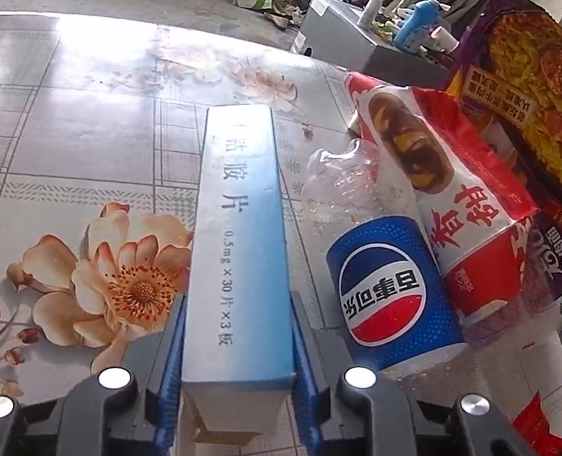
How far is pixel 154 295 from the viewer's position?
18.8 centimetres

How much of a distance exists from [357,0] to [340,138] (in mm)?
1292

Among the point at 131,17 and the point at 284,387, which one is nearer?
the point at 284,387

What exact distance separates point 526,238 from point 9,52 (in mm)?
409

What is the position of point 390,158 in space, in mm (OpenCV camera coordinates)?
(64, -39, 214)

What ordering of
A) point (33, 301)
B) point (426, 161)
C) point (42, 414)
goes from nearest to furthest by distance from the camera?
1. point (42, 414)
2. point (33, 301)
3. point (426, 161)

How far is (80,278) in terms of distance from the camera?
0.175 meters

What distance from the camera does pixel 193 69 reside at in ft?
1.084

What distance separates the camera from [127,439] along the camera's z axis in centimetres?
6.0

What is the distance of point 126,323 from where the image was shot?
172mm

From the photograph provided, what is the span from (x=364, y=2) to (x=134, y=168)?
1.440 meters

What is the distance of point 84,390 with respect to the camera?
66 millimetres

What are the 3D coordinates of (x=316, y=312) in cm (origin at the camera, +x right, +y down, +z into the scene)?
(2.2, 4.9, 22.3)

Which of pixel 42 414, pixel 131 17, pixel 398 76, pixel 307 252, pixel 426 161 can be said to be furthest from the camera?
pixel 131 17

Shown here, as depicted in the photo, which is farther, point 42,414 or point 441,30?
point 441,30

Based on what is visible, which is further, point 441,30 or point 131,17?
point 131,17

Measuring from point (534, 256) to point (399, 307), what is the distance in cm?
12.2

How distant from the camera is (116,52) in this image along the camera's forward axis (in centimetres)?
30.3

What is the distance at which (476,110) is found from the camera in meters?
0.245

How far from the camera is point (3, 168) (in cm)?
18.8

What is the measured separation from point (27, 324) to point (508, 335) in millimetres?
287

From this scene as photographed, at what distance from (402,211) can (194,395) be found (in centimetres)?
16.2

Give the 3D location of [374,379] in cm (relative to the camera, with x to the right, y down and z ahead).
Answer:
(2.1, 3.2, 7.7)
